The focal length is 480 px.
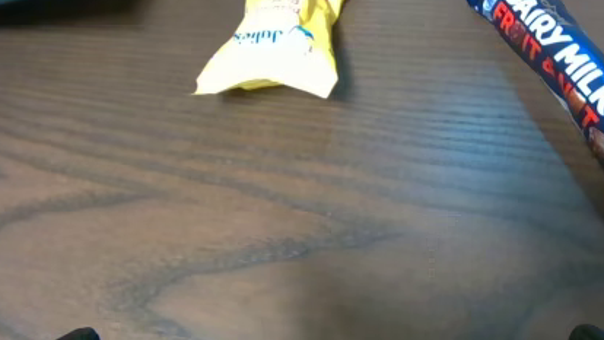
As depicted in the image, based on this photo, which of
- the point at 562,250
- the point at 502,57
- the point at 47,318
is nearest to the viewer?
the point at 562,250

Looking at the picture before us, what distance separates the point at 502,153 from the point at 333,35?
10.5 centimetres

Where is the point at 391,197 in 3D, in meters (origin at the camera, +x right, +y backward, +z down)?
(0.038, -0.196, 0.012)

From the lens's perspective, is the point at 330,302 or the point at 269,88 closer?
the point at 330,302

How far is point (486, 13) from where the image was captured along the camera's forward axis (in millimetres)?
224

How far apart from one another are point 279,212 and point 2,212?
134mm

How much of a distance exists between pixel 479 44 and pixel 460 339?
0.139 m

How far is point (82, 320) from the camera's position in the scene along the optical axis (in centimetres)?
19.5

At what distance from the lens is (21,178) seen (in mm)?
236

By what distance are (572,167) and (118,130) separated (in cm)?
20.9

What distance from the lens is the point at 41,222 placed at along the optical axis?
22.2 cm

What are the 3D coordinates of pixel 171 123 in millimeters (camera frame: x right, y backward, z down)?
(-63, -236, -23)

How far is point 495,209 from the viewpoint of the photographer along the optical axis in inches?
7.29

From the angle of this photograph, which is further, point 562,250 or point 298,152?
point 298,152

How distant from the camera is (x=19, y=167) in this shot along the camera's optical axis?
9.45 inches

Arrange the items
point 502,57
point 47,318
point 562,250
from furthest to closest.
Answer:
point 502,57
point 47,318
point 562,250

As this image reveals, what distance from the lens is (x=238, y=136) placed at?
225 mm

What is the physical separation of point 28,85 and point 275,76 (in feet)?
0.498

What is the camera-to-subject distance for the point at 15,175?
9.37 inches

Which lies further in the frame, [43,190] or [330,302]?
[43,190]

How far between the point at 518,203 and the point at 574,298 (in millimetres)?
41

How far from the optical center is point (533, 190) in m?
0.186

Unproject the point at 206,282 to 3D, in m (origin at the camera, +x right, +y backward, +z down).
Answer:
(-0.039, -0.193, 0.046)
